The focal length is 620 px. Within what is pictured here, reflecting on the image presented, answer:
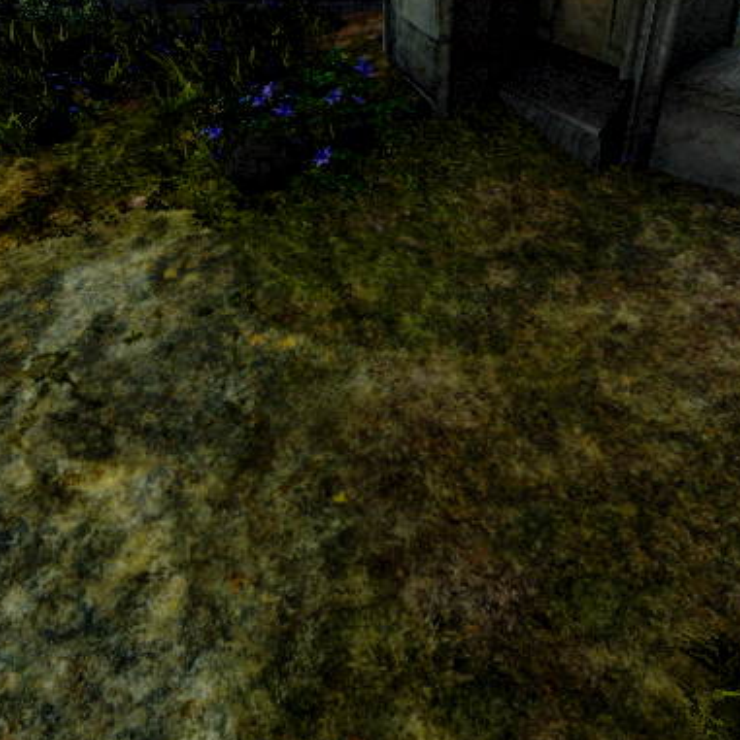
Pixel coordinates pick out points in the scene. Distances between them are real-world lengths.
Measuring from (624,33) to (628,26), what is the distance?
18 cm

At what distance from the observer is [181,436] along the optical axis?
2723 millimetres

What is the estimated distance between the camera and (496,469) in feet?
8.27

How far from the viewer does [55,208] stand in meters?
3.87

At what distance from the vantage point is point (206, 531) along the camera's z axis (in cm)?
250

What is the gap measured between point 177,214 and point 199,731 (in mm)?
2604

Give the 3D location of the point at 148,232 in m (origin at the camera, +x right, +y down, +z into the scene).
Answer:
(-1.27, -0.81, 3.55)

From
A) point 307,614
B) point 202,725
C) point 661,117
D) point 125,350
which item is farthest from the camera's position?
point 661,117

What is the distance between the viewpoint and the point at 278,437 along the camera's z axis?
2707 mm

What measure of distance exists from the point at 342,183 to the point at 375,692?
7.98 feet

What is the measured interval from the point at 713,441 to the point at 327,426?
1569 millimetres

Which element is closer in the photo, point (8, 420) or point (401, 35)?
point (8, 420)

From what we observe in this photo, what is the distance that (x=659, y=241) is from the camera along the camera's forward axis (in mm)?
3292

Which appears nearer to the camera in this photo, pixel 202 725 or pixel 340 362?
pixel 202 725

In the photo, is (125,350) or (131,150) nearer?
(125,350)

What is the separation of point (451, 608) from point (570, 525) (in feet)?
1.74

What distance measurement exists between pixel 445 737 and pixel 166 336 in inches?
79.5

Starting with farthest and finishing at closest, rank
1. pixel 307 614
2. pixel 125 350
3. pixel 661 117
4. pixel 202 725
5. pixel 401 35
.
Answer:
pixel 401 35 > pixel 661 117 > pixel 125 350 > pixel 307 614 > pixel 202 725

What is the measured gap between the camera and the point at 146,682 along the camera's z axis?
221 centimetres

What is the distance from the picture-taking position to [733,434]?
8.10 feet

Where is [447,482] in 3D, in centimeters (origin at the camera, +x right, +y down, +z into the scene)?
(31, 43, 252)

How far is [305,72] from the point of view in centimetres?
426

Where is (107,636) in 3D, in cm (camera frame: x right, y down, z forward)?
(-90, 90, 231)
